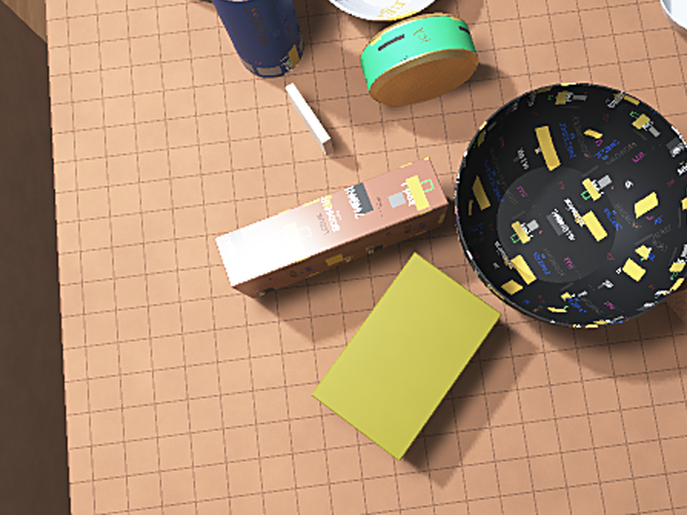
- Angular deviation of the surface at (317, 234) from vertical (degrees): 90
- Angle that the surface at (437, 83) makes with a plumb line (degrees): 0
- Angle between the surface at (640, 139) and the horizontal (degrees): 70
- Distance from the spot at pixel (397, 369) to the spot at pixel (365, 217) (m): 0.107
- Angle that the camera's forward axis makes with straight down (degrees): 10
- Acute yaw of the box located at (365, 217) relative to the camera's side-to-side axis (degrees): 21
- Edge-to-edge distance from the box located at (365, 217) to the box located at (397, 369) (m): 0.018
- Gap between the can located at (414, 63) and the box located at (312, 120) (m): 0.043
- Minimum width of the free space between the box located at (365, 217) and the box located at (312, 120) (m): 0.049
